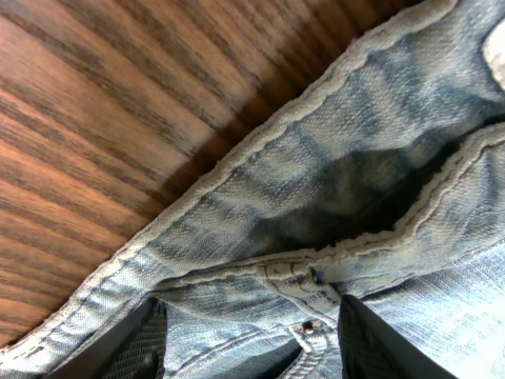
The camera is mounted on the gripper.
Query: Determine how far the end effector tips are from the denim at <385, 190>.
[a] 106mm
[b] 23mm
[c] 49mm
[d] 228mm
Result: [c]
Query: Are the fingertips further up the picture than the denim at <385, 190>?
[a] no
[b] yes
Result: [a]
